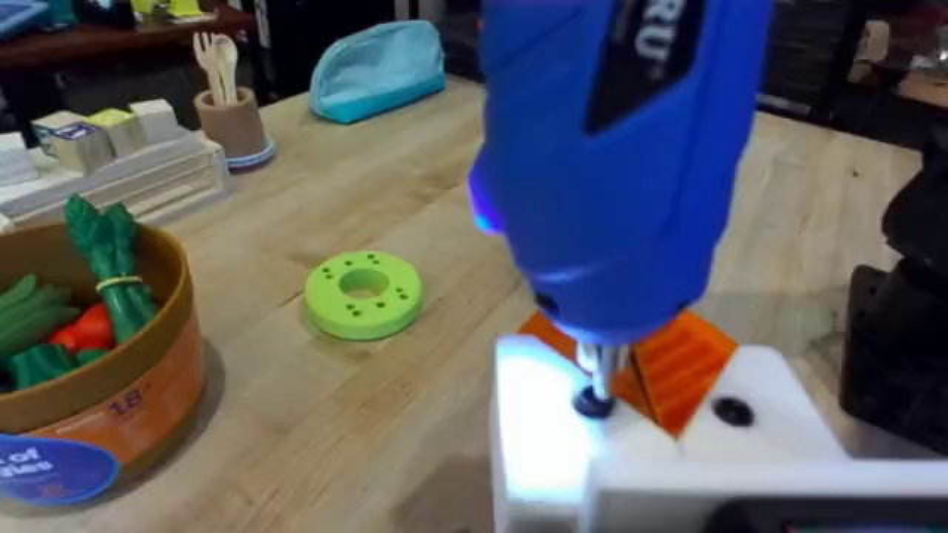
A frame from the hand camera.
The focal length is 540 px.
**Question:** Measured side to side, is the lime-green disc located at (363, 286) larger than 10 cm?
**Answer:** no

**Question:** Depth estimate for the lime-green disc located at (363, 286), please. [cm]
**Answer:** Around 43 cm.

